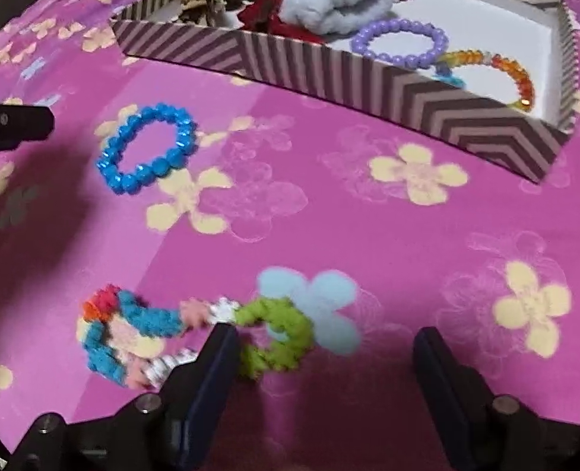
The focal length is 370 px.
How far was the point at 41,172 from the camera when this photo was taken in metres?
0.203

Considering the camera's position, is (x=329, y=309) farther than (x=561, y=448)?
Yes

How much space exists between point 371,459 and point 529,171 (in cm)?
14.8

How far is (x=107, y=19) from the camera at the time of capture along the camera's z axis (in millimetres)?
337

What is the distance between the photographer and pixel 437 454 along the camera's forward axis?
101mm

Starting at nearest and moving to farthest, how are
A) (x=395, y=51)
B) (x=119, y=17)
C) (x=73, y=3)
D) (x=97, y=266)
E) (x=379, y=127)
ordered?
(x=97, y=266), (x=379, y=127), (x=395, y=51), (x=119, y=17), (x=73, y=3)

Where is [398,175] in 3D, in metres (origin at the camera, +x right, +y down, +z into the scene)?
(0.050, -0.028, 0.163)

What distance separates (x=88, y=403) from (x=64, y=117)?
0.702 ft

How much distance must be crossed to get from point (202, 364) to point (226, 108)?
156 mm

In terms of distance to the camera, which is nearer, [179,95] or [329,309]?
[329,309]

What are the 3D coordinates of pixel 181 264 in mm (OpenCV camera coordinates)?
(-47, 12, 153)

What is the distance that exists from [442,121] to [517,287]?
0.086m

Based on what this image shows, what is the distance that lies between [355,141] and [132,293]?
128 millimetres

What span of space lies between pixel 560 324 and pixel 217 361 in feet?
0.435

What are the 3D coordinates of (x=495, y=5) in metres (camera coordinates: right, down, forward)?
(0.189, -0.221, 0.252)

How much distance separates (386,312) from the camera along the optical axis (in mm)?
131

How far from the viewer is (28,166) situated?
21.0 cm

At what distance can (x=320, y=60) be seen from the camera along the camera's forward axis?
0.558 feet

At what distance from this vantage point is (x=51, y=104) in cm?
24.9

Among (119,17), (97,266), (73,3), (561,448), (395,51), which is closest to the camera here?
(561,448)

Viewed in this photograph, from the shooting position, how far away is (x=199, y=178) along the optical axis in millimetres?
177

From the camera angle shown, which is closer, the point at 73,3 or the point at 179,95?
the point at 179,95

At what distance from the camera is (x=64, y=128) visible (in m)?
0.225
